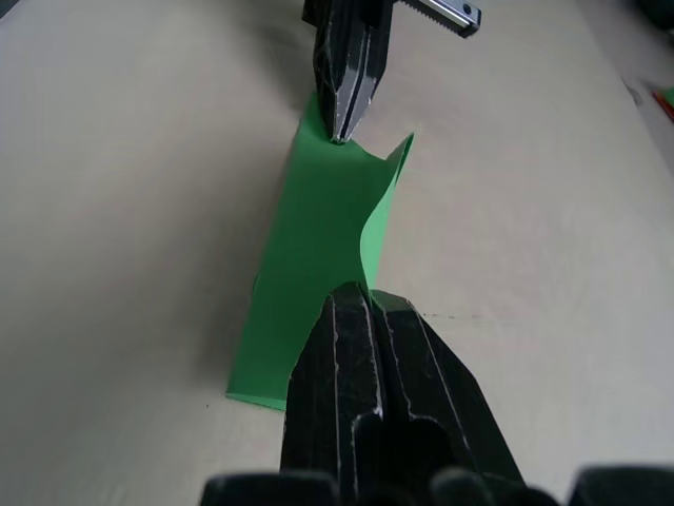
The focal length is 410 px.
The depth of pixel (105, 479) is 9.2 cm.
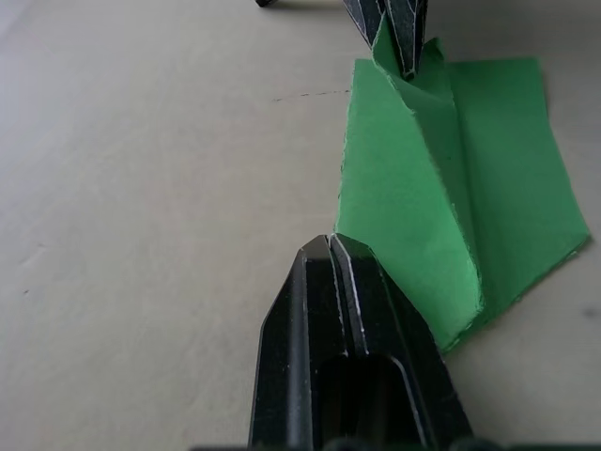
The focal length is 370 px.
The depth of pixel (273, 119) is 13.3 cm.
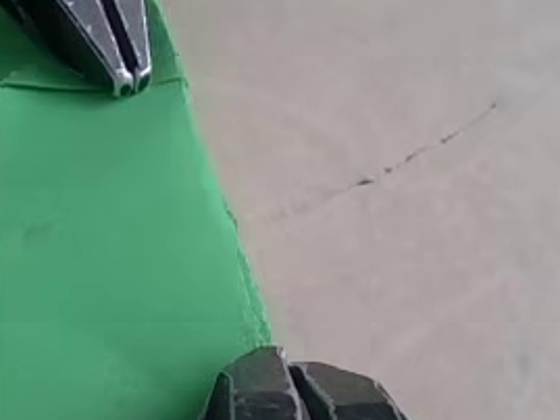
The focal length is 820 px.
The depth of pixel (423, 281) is 11.7 cm.
